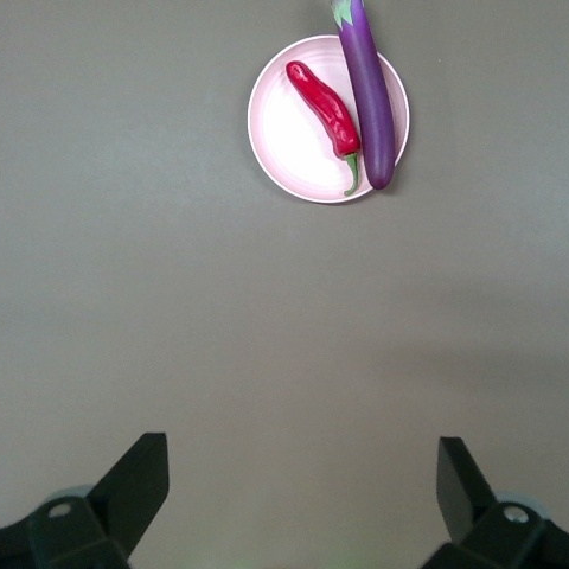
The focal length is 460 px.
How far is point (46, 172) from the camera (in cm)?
60.3
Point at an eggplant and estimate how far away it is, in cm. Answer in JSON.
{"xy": [358, 46], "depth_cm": 51.1}
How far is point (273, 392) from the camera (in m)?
0.631
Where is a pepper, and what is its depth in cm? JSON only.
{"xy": [319, 95], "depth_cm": 54.3}
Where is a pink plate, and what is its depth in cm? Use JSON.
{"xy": [289, 141], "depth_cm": 58.1}
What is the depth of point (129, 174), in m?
0.599
